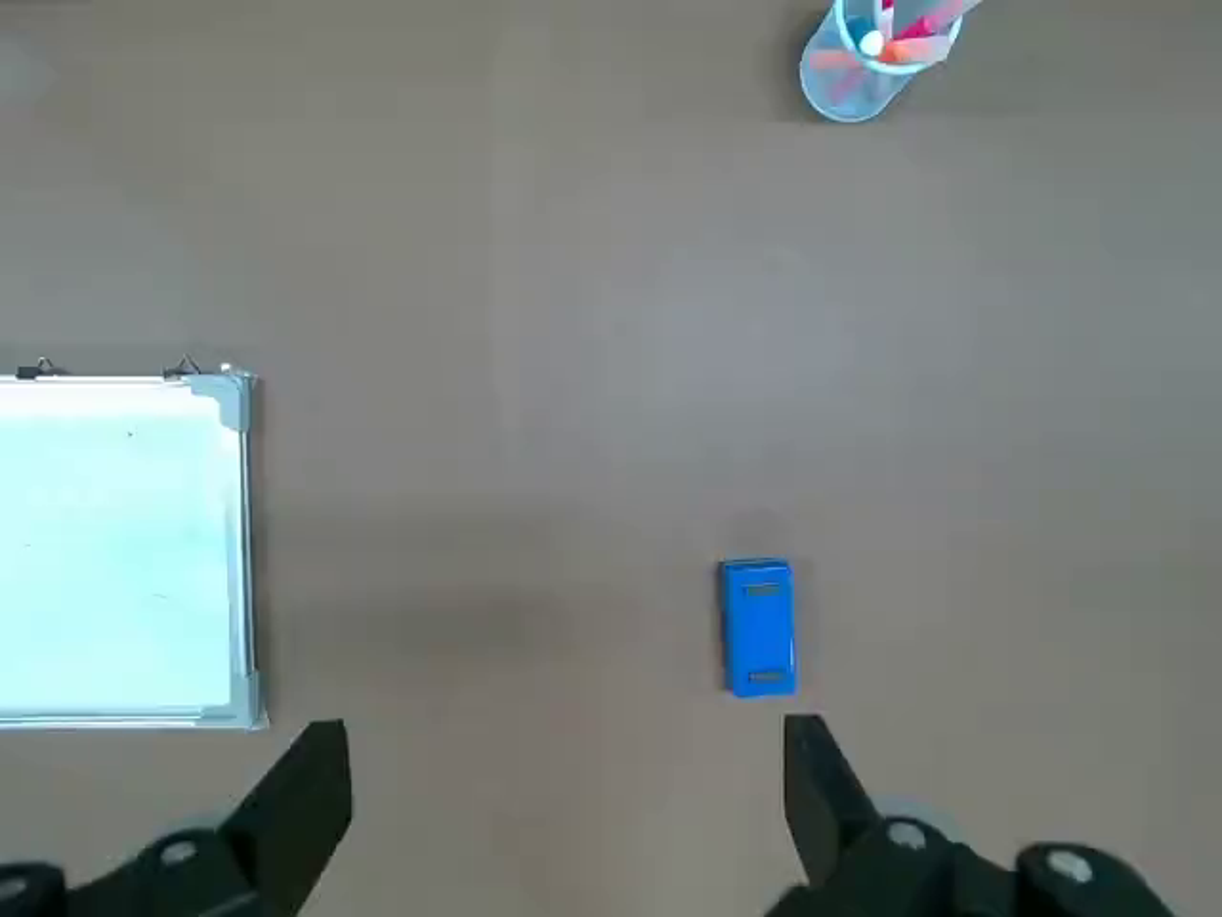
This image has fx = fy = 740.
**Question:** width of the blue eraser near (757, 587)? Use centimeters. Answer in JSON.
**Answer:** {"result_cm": 5.6}

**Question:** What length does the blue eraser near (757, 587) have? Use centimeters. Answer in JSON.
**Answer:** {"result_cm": 11.1}

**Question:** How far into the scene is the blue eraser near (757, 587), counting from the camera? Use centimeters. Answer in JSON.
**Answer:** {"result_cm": 59.7}

